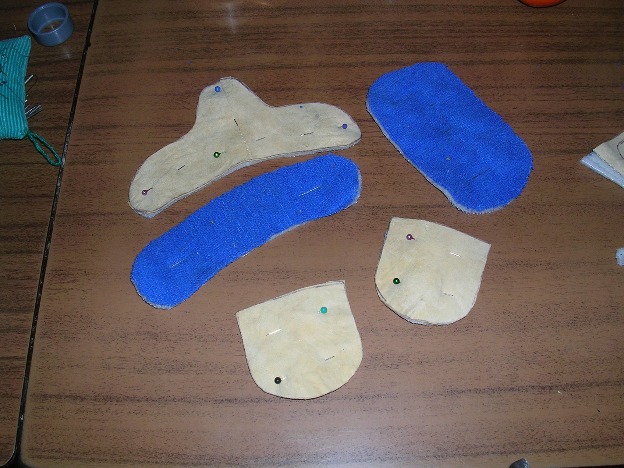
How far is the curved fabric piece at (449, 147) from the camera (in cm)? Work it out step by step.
Endpoints: (387, 73), (513, 199)
True size ≈ 12.7 cm
Apparent size = √((513 − 387)² + (199 − 73)²) = 178 px
Focal length ≈ 680 px
Depth = focal length × true size / apparent size = 680 × 12.7 / 178 = 48.5 cm
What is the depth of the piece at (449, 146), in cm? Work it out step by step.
Endpoints: (386, 73), (512, 200)
True size ≈ 12.7 cm
Apparent size = √((512 − 386)² + (200 − 73)²) = 179 px
Depth = focal length × true size / apparent size = 680 × 12.7 / 179 = 48.2 cm
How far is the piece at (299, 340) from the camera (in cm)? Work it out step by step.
Endpoints: (246, 361), (357, 328)
True size ≈ 7.1 cm
Apparent size = √((357 − 246)² + (361 − 328)²) = 116 px
Depth = focal length × true size / apparent size = 680 × 7.1 / 116 = 41.6 cm
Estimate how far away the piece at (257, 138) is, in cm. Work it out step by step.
Endpoints: (129, 202), (356, 122)
True size ≈ 17.0 cm
Apparent size = √((356 − 129)² + (202 − 122)²) = 241 px
Depth = focal length × true size / apparent size = 680 × 17.0 / 241 = 48.0 cm
